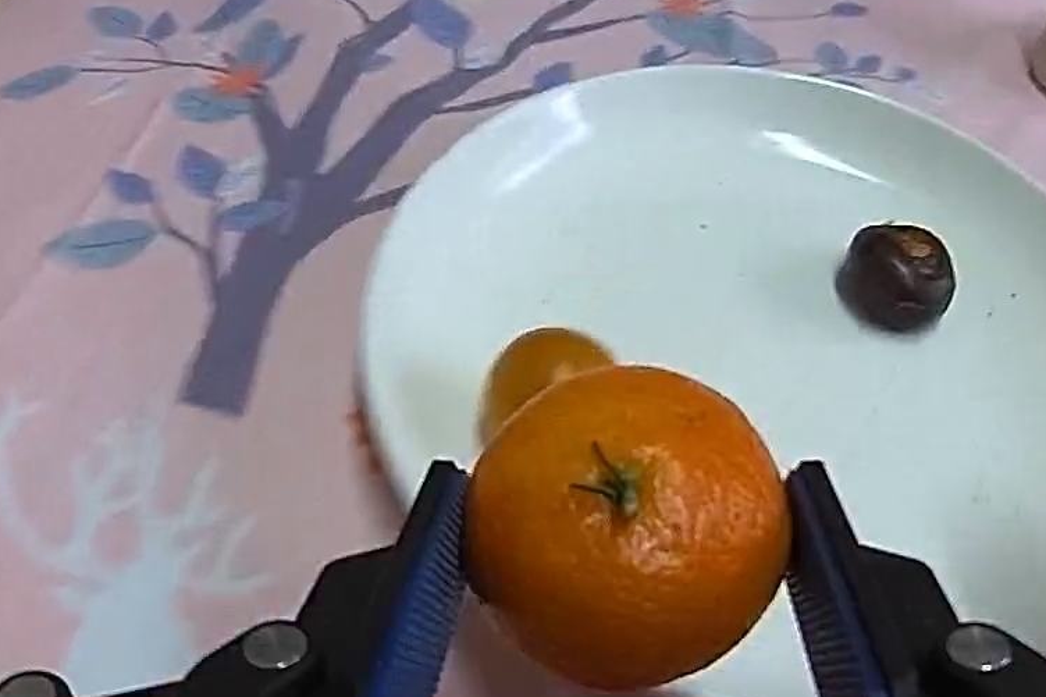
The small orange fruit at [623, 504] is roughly 4.0 centimeters across.
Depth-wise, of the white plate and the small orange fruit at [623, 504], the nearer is the small orange fruit.
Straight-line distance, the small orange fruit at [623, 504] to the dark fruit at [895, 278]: 19.9 centimeters.
